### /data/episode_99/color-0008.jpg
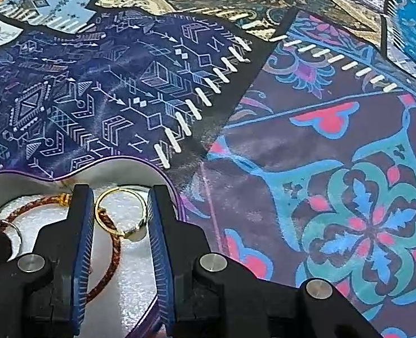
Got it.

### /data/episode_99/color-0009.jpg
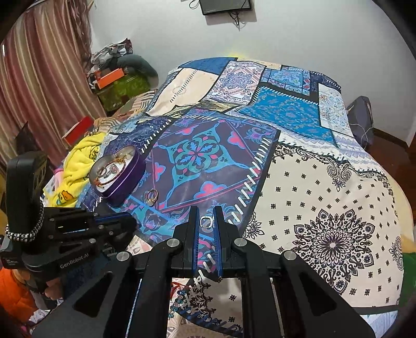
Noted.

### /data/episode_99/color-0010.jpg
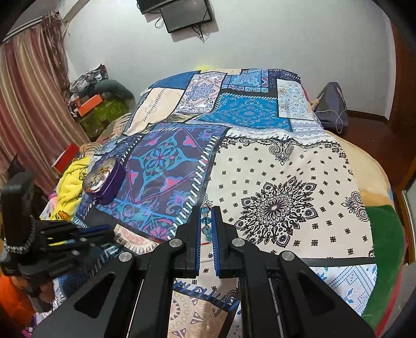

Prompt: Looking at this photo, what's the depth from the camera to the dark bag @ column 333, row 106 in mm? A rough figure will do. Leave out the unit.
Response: 873

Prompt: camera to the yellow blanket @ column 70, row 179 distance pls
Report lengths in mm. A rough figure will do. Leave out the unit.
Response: 480

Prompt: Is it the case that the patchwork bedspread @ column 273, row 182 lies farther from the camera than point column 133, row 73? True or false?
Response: false

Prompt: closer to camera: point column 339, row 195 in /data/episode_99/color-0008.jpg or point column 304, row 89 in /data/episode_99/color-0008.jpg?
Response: point column 339, row 195 in /data/episode_99/color-0008.jpg

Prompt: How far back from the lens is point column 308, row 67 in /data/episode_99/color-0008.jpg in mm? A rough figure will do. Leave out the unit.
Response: 197

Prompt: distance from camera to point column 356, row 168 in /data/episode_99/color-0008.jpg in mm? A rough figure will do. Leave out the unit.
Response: 168

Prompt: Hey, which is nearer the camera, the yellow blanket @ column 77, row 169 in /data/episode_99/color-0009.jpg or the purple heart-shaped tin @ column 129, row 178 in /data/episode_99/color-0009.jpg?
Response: purple heart-shaped tin

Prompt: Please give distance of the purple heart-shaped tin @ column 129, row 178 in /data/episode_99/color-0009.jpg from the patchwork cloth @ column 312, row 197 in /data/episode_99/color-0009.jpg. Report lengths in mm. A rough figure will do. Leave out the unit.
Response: 251

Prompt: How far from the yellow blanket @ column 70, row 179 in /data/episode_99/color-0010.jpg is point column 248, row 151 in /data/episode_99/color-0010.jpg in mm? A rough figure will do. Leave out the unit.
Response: 648

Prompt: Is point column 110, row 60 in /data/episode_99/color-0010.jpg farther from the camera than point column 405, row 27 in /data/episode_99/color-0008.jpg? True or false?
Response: true

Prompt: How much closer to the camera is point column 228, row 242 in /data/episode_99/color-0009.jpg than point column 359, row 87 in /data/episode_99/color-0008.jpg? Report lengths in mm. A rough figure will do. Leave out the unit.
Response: 113

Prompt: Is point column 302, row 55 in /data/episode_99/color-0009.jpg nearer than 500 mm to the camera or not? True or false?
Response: false

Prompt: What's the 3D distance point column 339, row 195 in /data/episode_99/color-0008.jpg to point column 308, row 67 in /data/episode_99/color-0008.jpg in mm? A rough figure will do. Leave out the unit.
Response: 79

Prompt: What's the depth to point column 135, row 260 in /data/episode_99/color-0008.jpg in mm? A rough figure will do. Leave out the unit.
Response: 130

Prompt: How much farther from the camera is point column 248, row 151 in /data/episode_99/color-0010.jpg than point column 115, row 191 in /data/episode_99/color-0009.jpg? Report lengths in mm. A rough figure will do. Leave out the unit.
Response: 45

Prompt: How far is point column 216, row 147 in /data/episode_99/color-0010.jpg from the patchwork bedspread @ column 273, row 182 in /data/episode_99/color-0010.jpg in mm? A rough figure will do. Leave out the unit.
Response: 111

